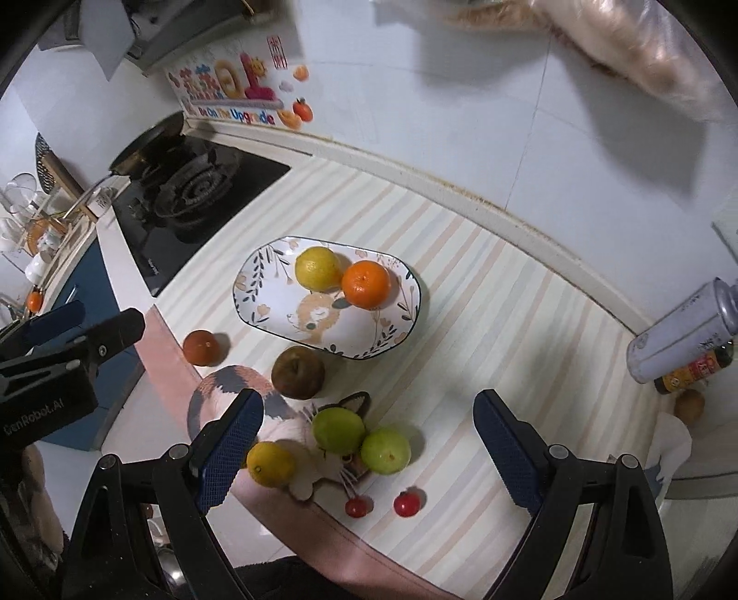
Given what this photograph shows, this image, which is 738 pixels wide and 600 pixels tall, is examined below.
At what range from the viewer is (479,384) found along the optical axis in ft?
1.102

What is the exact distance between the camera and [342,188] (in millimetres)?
509

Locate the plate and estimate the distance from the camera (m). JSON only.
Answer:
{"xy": [258, 319], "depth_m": 0.387}

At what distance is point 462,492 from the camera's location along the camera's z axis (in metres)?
0.281

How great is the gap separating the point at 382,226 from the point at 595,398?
43.4 cm

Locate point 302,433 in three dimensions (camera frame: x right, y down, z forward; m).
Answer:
(-0.082, 0.150, 0.332)

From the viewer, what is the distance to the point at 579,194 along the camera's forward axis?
27.2 cm

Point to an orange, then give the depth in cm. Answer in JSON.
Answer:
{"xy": [365, 284], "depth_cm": 35.0}

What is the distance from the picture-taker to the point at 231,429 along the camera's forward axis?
0.268ft

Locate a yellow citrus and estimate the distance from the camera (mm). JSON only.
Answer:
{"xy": [317, 269], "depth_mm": 360}

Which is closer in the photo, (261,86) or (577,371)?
(577,371)

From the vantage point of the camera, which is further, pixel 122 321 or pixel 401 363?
pixel 401 363

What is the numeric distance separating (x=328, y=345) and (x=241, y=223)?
328 mm

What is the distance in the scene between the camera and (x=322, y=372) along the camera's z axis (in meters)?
0.326

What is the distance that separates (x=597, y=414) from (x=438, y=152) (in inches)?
18.22

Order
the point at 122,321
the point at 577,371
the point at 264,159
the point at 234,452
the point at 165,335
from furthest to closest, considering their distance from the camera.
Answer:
the point at 264,159 → the point at 165,335 → the point at 577,371 → the point at 122,321 → the point at 234,452

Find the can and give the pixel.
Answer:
(682, 337)

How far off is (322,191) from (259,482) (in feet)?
1.619

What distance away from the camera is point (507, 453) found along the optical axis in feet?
0.254

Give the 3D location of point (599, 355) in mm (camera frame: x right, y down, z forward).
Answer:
(354, 63, 324)

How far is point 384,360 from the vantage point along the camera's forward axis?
1.192ft
